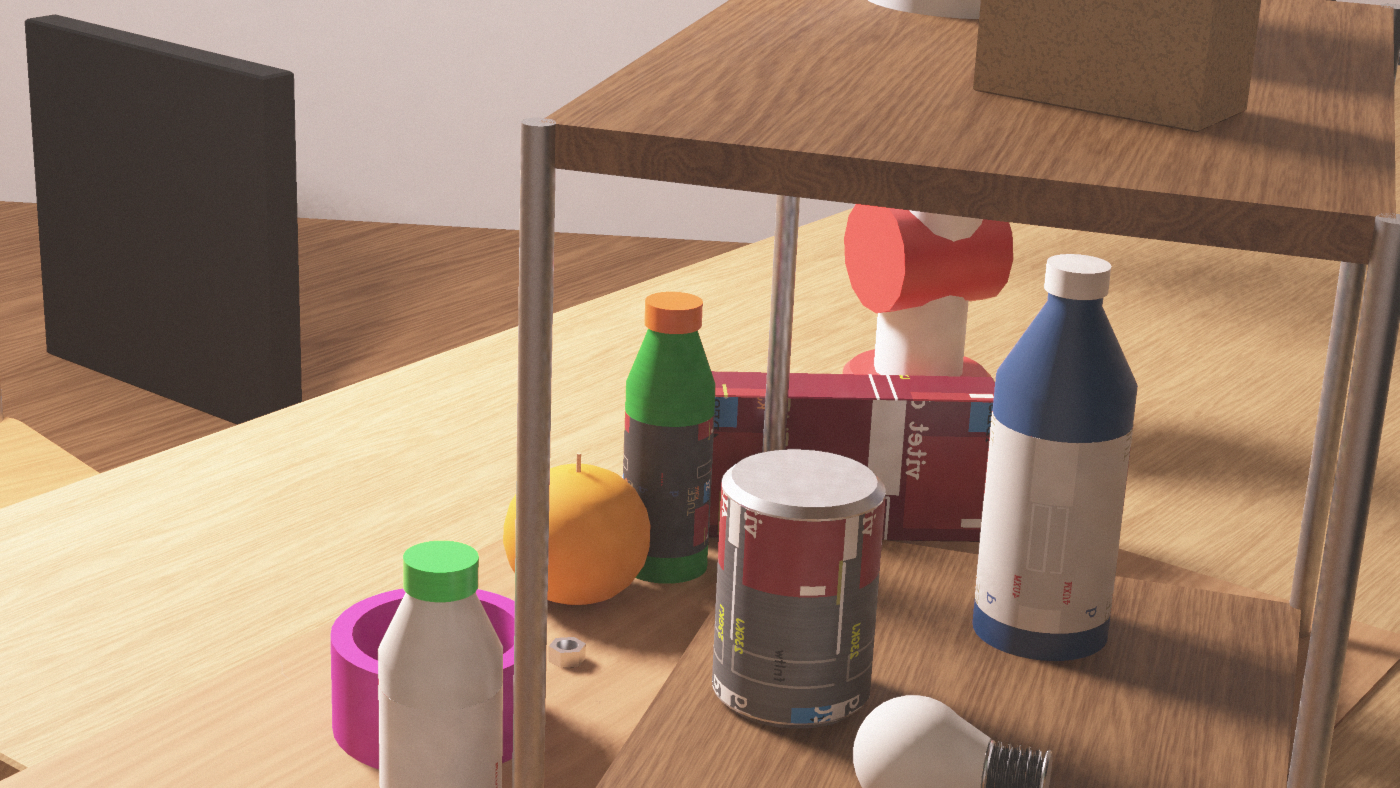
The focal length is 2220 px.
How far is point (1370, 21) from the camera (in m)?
1.002
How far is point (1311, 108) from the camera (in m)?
0.834
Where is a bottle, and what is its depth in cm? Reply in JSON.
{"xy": [1056, 475], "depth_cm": 104.7}
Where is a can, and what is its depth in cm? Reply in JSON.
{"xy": [797, 587], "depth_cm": 97.9}
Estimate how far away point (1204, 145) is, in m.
0.774
